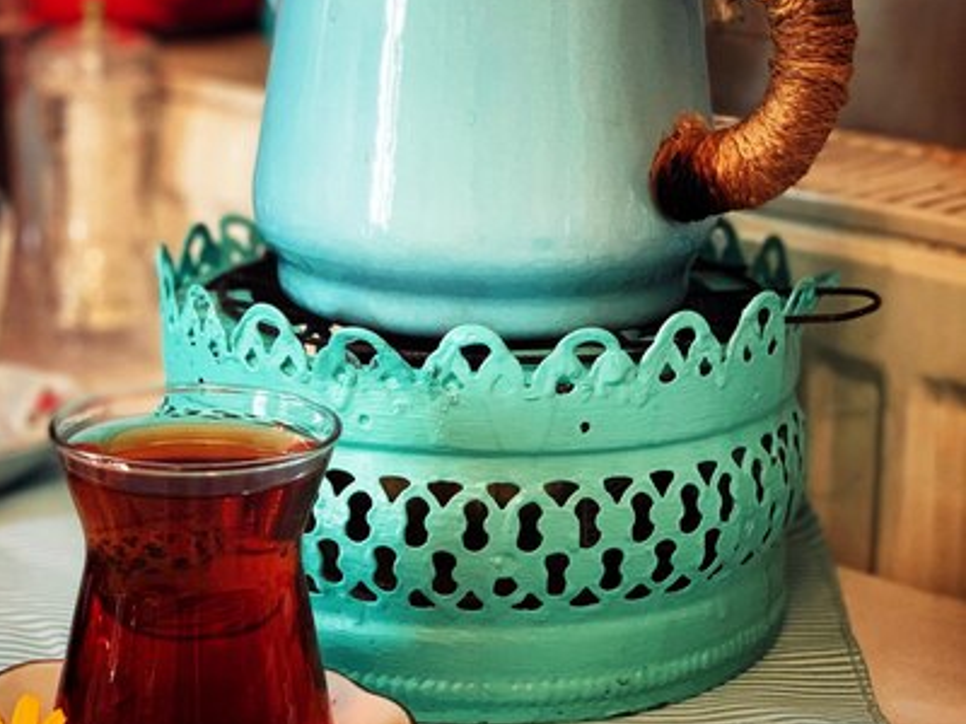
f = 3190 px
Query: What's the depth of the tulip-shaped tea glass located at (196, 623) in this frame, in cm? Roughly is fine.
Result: ~73 centimetres.
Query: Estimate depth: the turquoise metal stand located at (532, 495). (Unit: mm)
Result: ~804 millimetres.
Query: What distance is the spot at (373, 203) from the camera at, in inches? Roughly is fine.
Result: ~32 inches.
